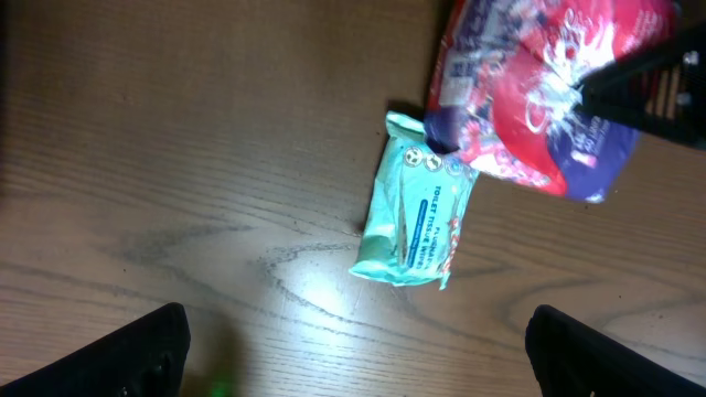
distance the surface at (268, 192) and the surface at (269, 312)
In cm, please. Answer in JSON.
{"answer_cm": 10.5}
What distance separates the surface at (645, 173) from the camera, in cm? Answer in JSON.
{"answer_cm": 29.1}
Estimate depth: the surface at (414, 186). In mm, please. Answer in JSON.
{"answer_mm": 248}
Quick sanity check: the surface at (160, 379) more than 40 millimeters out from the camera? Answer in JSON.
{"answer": true}
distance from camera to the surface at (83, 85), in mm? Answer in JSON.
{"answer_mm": 247}
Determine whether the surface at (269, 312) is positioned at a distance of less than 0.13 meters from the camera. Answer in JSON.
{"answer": false}
